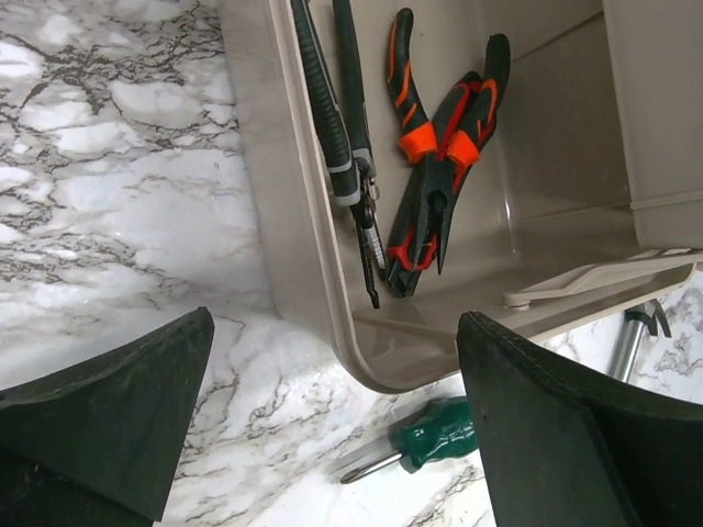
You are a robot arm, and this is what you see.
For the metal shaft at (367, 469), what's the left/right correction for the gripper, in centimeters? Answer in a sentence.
To be in line with the metal shaft at (367, 469), the fingertips should slide 1.4 centimeters right.
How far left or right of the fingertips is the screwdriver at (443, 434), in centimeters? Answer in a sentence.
The off-center distance of the screwdriver at (443, 434) from the gripper centerline is 5.8 centimeters right.
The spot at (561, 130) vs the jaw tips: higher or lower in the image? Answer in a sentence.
In the image, the spot at (561, 130) appears higher than the jaw tips.
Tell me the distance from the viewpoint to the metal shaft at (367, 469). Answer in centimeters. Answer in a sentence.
Seen from the camera, the metal shaft at (367, 469) lies at a depth of 24.1 centimeters.
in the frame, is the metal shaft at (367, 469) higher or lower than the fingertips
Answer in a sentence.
The metal shaft at (367, 469) is lower in the frame.
